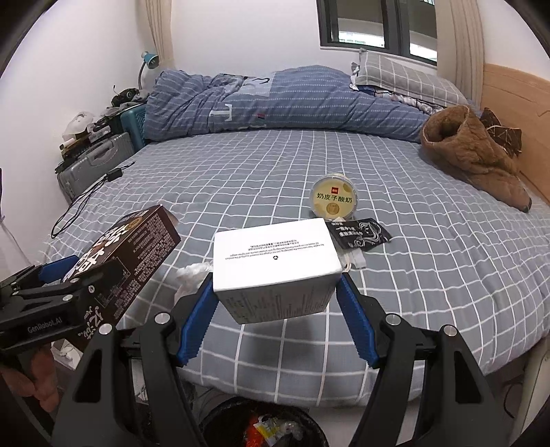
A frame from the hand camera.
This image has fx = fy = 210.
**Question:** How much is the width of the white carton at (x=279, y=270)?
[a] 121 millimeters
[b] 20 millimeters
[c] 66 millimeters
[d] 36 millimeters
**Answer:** c

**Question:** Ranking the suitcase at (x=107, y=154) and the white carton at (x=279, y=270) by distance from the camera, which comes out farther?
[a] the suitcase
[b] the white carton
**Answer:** a

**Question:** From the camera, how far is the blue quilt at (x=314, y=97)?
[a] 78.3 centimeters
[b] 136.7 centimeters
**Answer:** a

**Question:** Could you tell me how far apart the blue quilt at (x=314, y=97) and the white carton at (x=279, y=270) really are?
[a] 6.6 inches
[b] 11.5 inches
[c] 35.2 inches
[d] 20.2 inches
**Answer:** c

